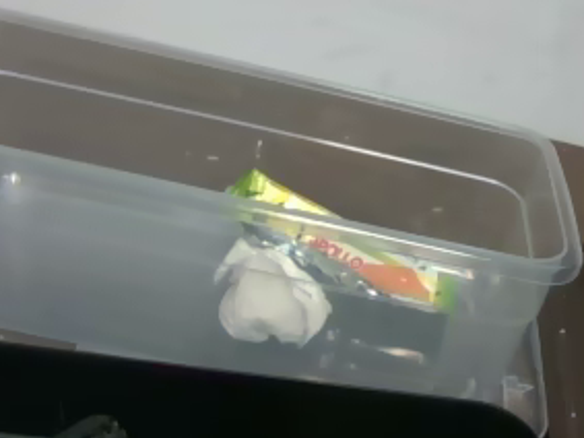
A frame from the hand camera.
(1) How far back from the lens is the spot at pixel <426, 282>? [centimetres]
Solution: The depth is 26 centimetres.
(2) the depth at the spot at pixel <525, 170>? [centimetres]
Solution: Roughly 33 centimetres.
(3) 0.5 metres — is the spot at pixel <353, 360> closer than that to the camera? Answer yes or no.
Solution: Yes
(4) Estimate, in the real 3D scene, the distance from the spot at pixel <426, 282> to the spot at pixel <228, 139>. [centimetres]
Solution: Roughly 17 centimetres.
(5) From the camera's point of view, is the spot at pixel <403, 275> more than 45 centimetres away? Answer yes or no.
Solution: No
